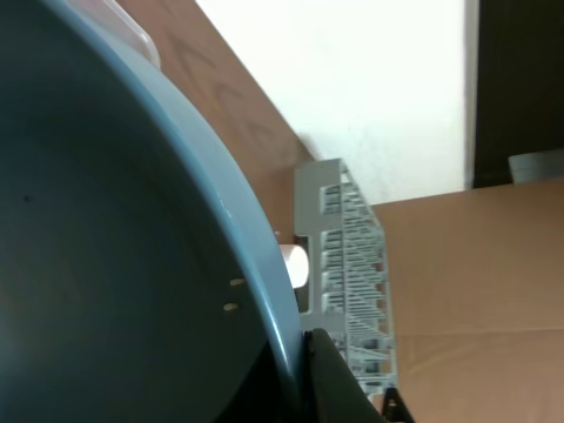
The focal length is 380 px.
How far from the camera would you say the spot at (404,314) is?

approximately 108.4 cm

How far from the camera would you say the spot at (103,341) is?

approximately 13.7 cm

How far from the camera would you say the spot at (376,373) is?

approximately 100.4 cm

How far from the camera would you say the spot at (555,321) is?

approximately 92.2 cm

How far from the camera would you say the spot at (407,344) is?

approximately 105.6 cm

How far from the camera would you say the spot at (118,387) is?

approximately 13.5 cm

